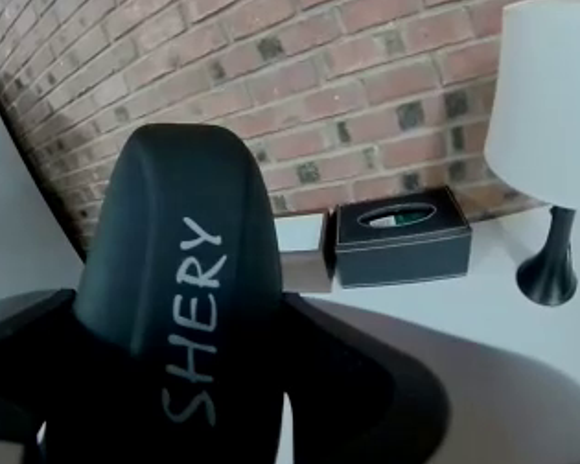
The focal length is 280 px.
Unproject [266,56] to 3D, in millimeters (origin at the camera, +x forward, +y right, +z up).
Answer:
(410, -22, 289)

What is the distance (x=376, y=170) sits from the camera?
1.704ft

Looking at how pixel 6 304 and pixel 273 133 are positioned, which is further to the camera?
pixel 273 133

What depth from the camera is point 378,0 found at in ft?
1.128

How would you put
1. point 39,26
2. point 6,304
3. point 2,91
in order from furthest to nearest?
1. point 2,91
2. point 39,26
3. point 6,304

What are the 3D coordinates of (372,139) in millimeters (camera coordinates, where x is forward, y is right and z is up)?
(484, 149, 152)

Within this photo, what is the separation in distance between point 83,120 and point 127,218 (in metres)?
0.689

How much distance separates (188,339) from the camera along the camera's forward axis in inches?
3.51

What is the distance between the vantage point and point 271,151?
0.523 metres

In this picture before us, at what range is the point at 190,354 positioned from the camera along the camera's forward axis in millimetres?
89

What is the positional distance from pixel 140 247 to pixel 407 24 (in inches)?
18.83

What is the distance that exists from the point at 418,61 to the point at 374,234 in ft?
0.903

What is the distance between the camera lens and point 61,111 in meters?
0.516

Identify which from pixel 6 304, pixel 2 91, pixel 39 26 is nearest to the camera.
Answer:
pixel 6 304

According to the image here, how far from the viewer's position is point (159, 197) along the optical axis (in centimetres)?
9.1

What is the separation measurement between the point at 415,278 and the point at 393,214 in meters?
0.111

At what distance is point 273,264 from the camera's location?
115mm

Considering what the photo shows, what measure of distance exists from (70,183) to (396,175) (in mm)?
889

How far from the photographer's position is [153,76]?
17.46 inches

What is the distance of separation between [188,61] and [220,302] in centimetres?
49.1

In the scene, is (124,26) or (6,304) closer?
(6,304)

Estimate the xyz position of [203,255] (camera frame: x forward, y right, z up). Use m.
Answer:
(0.096, -0.029, -0.009)

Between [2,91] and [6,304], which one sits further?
[2,91]
